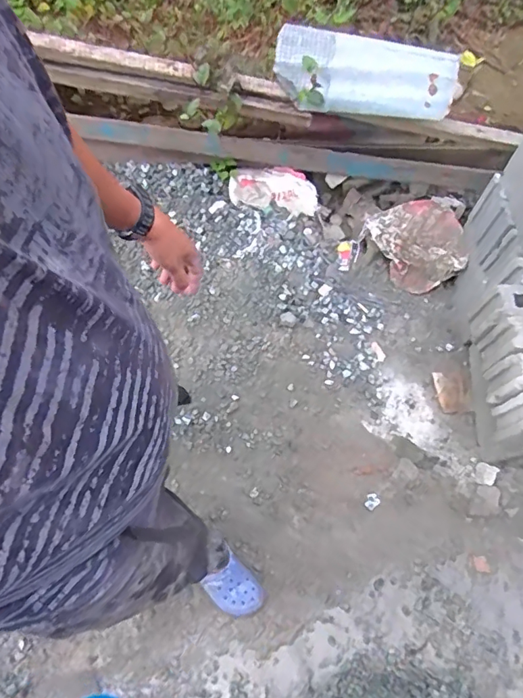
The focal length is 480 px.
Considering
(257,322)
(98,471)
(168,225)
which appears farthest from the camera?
(257,322)

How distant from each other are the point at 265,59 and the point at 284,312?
876 mm

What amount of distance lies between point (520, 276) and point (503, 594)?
85.6cm

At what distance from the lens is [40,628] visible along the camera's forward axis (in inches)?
19.74

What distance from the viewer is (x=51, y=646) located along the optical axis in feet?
3.90

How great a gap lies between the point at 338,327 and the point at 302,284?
183mm

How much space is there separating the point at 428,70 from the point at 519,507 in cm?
120.8

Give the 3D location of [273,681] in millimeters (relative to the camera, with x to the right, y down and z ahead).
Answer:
(29, 825, 1193)

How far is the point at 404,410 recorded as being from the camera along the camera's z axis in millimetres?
1484

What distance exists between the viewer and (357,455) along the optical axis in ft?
4.70

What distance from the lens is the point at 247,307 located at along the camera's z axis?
5.144ft

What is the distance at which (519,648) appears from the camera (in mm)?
1248

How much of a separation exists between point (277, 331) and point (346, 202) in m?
0.54

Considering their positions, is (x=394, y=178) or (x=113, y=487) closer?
(x=113, y=487)

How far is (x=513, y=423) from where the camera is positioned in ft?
3.83

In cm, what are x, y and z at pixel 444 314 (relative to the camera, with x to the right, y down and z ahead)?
(63.0, -12.0, 164.9)

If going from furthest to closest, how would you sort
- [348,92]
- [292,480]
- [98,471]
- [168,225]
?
[292,480] → [348,92] → [168,225] → [98,471]

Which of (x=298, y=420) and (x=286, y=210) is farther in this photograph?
(x=286, y=210)

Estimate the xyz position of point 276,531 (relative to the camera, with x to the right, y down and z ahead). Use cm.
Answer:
(4.2, 50.9, 133.8)

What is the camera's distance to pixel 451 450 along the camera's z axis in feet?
4.73

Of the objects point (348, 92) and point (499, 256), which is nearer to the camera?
point (348, 92)

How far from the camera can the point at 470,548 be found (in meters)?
1.34

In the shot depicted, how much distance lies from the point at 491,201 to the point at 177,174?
1016 millimetres
